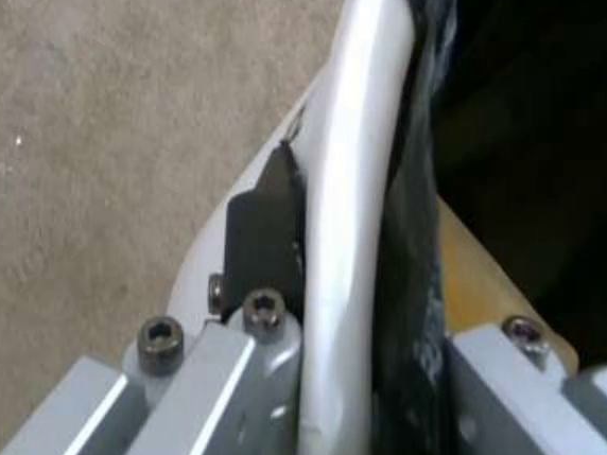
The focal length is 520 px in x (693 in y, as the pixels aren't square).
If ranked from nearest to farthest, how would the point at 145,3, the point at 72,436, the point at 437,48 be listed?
the point at 72,436, the point at 437,48, the point at 145,3

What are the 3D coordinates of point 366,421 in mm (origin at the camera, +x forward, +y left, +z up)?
(95, -11, -26)

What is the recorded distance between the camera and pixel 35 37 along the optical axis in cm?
54.4

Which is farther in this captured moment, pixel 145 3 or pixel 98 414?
pixel 145 3

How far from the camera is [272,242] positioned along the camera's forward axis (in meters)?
0.109

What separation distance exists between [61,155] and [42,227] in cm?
6.4

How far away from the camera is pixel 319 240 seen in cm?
9.8

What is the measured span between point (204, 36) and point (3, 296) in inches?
13.66

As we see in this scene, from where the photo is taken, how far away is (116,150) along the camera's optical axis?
0.568 m

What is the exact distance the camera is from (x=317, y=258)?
0.320 feet

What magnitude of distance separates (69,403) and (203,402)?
21mm

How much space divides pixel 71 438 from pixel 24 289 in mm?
475

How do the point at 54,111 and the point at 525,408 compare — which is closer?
the point at 525,408

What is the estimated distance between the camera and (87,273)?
520 millimetres

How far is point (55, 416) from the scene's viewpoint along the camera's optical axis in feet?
0.248

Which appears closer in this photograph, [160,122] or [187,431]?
[187,431]

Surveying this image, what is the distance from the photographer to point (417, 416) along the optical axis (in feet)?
0.301

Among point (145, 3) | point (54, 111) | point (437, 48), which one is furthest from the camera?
point (145, 3)

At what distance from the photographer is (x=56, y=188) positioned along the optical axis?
0.523 metres

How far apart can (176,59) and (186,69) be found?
0.049ft

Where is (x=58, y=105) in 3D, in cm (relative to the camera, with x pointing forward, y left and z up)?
(54.3, 26.7, 10.0)

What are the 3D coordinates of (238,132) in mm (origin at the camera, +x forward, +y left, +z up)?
(666, 85, 93)
